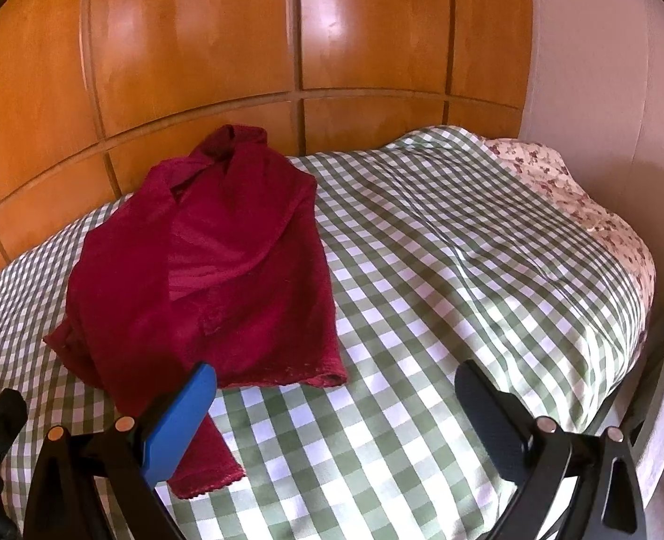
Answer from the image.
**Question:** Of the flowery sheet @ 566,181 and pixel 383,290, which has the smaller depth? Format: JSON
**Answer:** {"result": "pixel 383,290"}

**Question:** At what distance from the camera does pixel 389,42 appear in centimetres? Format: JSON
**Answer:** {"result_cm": 46.0}

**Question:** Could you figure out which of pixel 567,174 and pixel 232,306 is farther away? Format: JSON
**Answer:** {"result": "pixel 567,174"}

